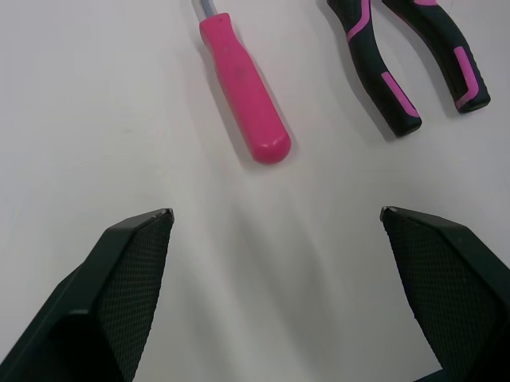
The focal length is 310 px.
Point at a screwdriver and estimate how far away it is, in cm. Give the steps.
Pixel: (266, 135)
Opposite edges: (222, 89), (257, 72)
Apparent span = sqrt((257 - 222)^2 + (89 - 72)^2) = 39 px
True span ≈ 2.1 cm
Depth = focal length * true span / apparent span = 310 * 2.1 / 39 = 16.7 cm
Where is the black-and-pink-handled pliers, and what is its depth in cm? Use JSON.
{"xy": [425, 16], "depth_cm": 16.4}
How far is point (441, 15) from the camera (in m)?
0.16
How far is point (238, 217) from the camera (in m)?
0.16
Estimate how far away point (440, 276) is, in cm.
7.1
